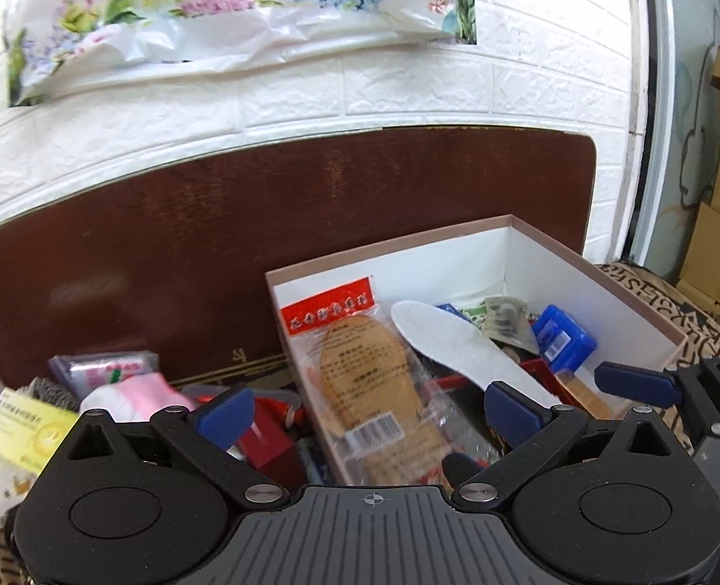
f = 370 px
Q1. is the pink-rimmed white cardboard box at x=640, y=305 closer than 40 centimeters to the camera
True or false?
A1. true

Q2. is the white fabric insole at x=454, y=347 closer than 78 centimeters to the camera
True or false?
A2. true

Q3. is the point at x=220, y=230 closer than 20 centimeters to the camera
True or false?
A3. false

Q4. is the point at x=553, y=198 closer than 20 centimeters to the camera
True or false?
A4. false

